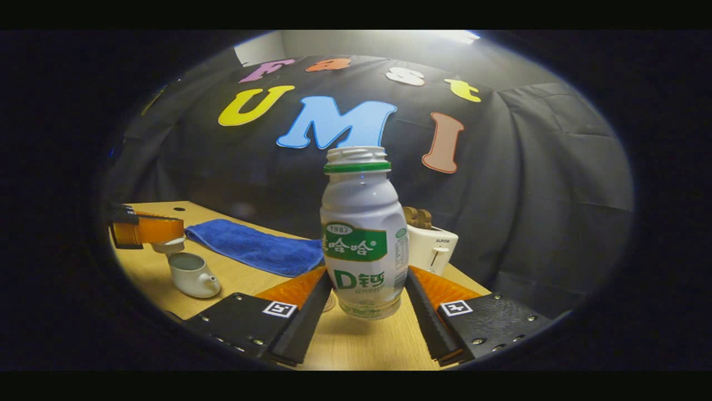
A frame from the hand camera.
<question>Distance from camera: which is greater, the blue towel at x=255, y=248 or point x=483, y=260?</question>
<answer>point x=483, y=260</answer>
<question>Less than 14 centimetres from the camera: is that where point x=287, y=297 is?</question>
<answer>Yes</answer>
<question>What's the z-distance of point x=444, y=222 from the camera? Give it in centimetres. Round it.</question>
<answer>55</answer>
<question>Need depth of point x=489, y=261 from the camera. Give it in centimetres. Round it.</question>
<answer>56</answer>
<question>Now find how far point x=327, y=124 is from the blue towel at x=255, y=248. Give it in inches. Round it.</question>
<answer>19</answer>
